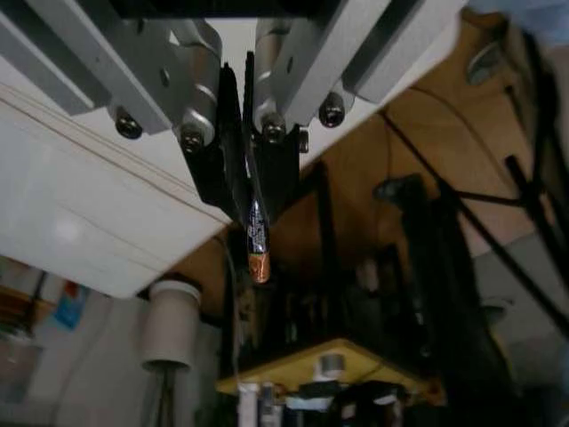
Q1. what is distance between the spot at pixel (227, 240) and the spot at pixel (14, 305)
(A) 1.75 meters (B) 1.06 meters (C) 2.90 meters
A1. B

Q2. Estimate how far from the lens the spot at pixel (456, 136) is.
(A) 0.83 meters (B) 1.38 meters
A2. B

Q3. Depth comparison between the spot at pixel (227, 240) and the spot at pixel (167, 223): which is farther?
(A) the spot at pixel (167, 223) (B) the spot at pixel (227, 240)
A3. B

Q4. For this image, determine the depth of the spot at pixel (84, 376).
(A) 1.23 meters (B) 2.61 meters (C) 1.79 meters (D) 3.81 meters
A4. C

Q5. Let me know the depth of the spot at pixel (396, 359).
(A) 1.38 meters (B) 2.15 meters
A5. A

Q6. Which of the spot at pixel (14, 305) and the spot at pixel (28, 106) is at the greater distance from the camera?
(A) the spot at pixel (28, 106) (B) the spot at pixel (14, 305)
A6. B

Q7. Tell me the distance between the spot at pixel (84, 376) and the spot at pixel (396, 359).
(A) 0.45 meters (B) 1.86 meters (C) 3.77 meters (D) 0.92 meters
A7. B

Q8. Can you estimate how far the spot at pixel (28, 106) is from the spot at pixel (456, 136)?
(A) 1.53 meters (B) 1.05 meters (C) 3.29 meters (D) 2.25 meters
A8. A

